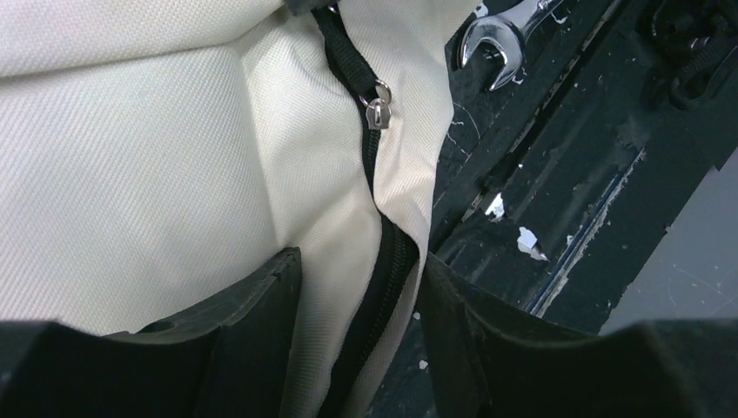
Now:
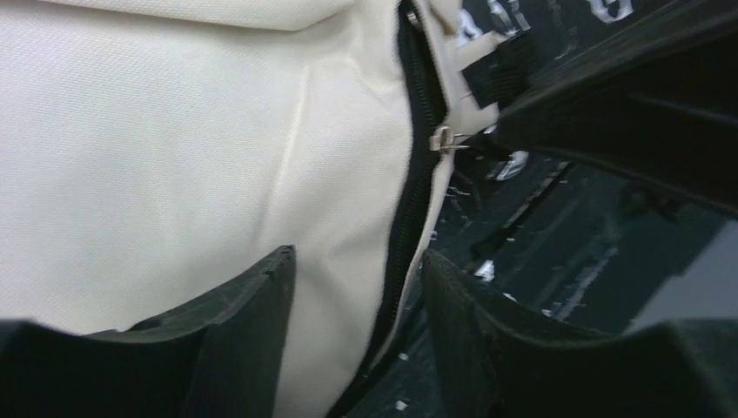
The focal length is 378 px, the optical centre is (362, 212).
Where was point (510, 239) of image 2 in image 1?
[518, 165]
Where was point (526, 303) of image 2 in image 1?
[547, 233]
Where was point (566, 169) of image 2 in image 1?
[577, 68]
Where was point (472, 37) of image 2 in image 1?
out of view
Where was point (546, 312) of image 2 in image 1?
[568, 238]
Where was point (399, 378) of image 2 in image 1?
[415, 338]
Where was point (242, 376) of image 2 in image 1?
on the gripper
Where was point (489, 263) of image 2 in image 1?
[498, 197]
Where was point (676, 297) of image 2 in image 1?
[715, 193]
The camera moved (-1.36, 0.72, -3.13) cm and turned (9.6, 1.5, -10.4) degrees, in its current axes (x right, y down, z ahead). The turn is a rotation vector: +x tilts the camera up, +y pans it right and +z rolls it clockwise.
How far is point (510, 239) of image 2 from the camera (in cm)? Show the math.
In image 1: (518, 165)
Lens distortion: small
With the camera's turn undone = (518, 165) rotated by (-9.6, -1.5, 10.4) degrees = (507, 256)
Parallax in y = 256 - 239 = 17 px
Pixels from centre = 256 - 212 = 44 px
Depth = (focal length · move down - pixels from centre · move ahead) / parallax = (378 · 0.72 - 44 · (-3.13)) / 17 = (272.16 - (-137.72)) / 17 = 409.88 / 17 = 24.1 cm
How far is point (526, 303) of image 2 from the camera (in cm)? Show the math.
In image 1: (547, 233)
Lens distortion: small
With the camera's turn undone = (547, 233) rotated by (-9.6, -1.5, 10.4) degrees = (528, 330)
Parallax in y = 330 - 303 = 27 px
Pixels from centre = 330 - 212 = 118 px
Depth = (focal length · move down - pixels from centre · move ahead) / parallax = (378 · 0.72 - 118 · (-3.13)) / 27 = (272.16 - (-369.34)) / 27 = 641.5 / 27 = 23.8 cm
